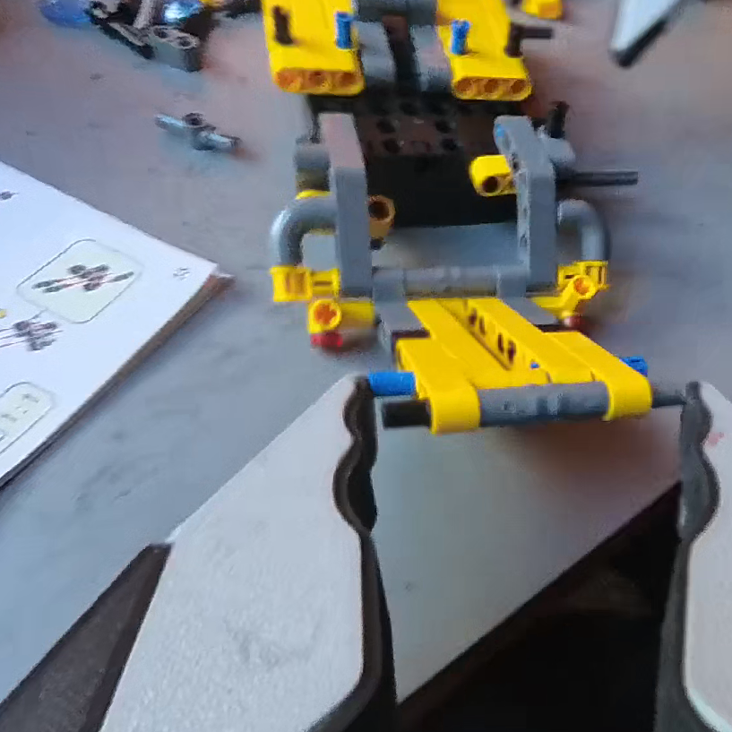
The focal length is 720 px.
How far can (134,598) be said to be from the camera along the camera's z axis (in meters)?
0.089

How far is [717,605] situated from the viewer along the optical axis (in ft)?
0.238

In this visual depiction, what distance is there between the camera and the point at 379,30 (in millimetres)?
220

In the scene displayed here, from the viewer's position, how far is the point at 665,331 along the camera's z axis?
0.645ft

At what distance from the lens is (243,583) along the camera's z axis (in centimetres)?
8.8

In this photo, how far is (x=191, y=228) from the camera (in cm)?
22.0

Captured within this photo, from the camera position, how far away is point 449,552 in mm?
156

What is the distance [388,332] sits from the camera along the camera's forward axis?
16.1cm
